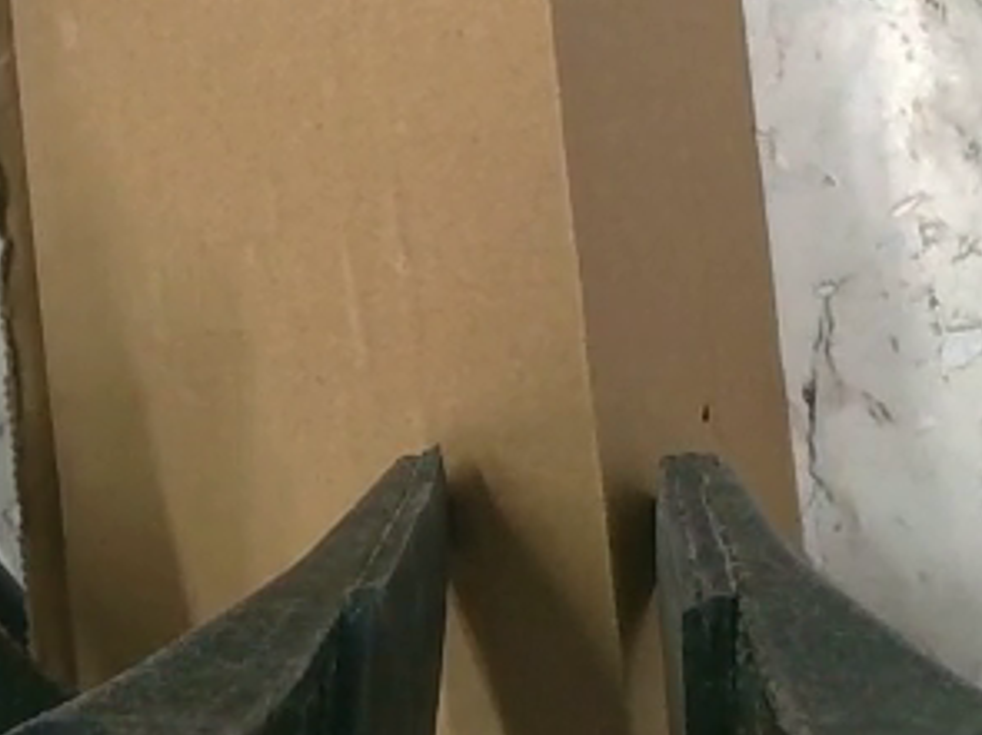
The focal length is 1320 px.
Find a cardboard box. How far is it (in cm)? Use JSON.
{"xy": [361, 8], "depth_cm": 15.4}
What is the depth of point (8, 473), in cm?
27.4
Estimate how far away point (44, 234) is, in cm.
18.5
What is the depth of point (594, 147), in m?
0.14
